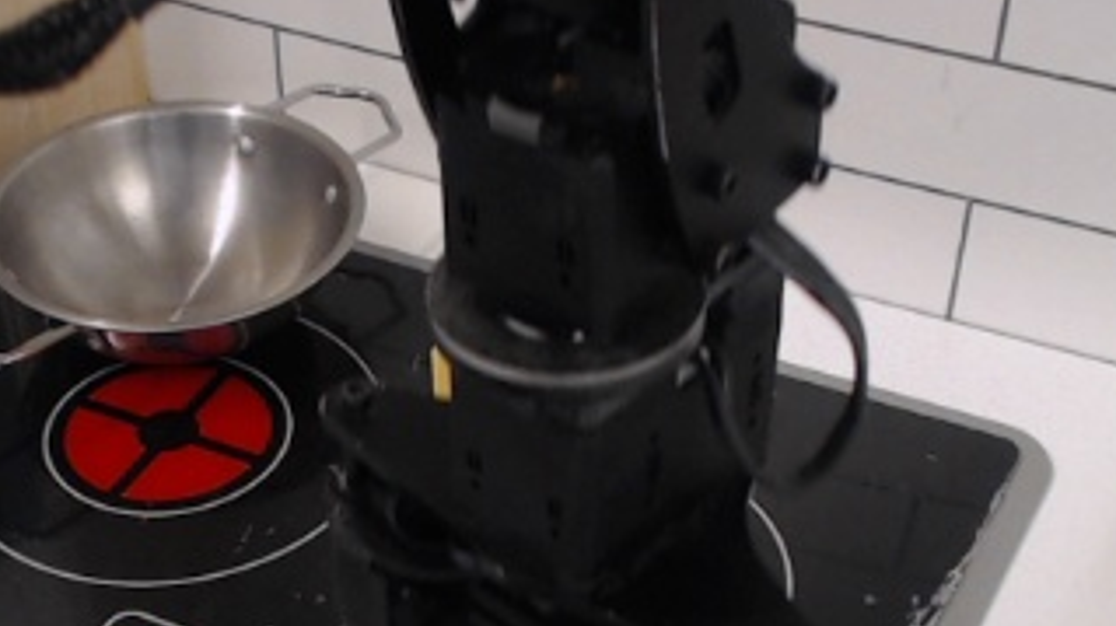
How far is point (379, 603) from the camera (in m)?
0.356
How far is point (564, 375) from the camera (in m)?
0.287
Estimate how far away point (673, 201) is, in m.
0.271
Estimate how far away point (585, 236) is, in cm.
27.7
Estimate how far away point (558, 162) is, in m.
0.272
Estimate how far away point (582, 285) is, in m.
0.282
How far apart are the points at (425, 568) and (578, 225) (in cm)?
9.4
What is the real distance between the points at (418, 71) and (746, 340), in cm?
6.7
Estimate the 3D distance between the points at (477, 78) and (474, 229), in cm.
2.2
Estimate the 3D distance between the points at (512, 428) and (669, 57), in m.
0.070
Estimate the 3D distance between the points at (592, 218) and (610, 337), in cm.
2.0
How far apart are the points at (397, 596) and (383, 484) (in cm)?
1.9
